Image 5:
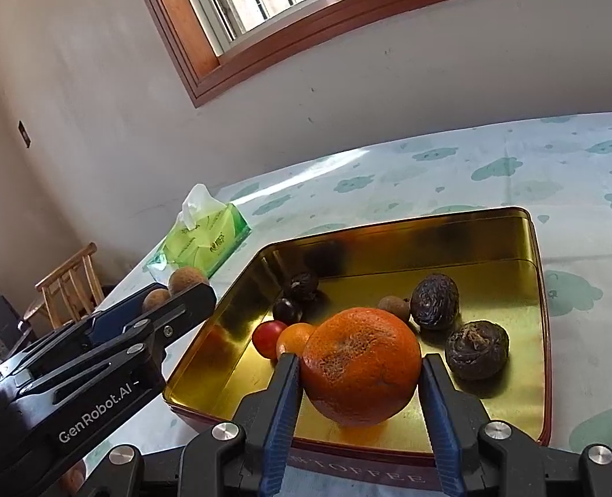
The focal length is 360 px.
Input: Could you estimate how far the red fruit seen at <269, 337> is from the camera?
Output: 0.265 m
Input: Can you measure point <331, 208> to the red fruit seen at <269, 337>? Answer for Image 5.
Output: 0.247 m
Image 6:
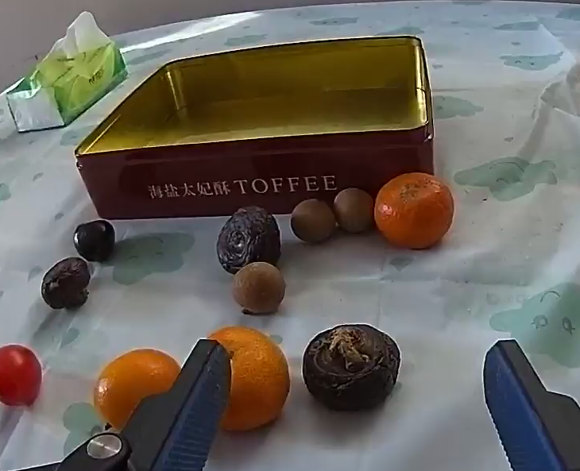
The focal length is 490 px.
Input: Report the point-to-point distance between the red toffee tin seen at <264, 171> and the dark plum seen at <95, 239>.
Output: 0.114 m
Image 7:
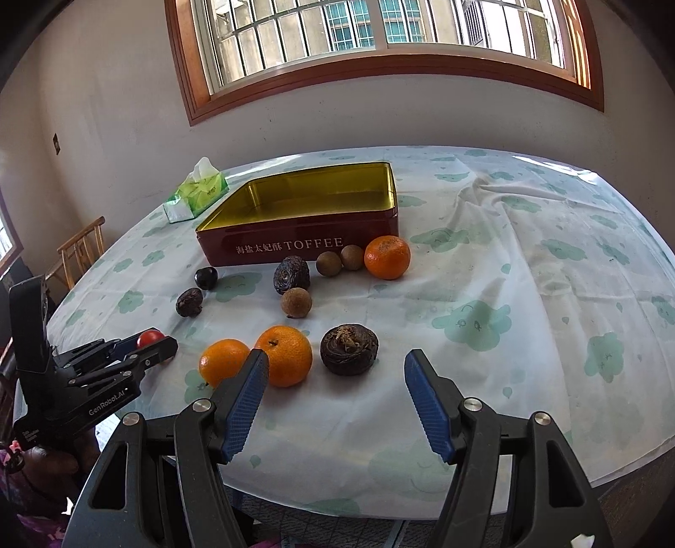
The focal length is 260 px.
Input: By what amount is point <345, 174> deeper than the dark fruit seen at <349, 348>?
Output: 0.216 m
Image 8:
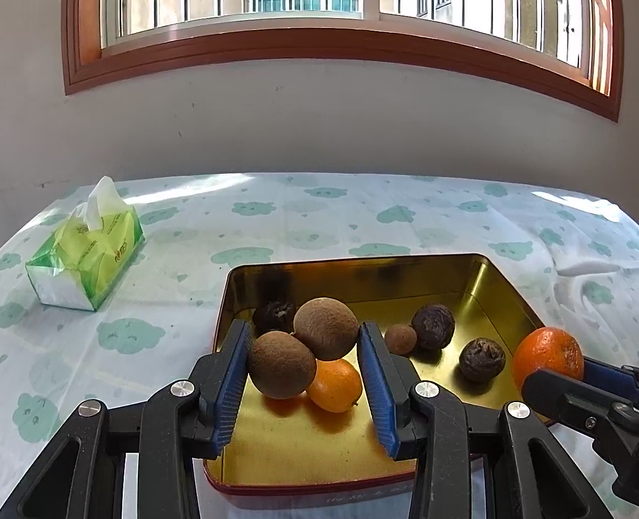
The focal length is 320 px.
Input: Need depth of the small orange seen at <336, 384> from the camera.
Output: 0.189 m
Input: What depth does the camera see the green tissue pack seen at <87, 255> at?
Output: 0.256 m
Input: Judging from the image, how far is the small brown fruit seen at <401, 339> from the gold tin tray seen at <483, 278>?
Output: 0.113 m
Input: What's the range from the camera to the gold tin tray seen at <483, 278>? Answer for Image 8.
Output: 0.277 m
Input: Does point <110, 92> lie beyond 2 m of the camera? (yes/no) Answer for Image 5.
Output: no
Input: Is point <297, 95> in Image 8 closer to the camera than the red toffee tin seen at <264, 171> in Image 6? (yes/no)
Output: no
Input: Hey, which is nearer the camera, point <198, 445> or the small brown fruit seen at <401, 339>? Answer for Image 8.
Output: point <198, 445>
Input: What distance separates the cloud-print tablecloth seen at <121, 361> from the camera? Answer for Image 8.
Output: 0.218 m
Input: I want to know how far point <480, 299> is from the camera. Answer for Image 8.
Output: 0.285 m
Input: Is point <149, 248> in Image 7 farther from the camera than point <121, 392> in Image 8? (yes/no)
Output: yes
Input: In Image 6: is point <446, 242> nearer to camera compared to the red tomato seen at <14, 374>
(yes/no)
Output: no
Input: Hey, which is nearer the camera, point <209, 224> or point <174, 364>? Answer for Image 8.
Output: point <174, 364>
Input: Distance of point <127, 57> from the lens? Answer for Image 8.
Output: 0.509 m
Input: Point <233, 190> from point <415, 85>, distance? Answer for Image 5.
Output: 0.435 m
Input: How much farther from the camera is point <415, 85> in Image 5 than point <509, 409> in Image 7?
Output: 0.485 m
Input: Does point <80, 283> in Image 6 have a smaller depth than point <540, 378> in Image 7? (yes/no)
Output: no
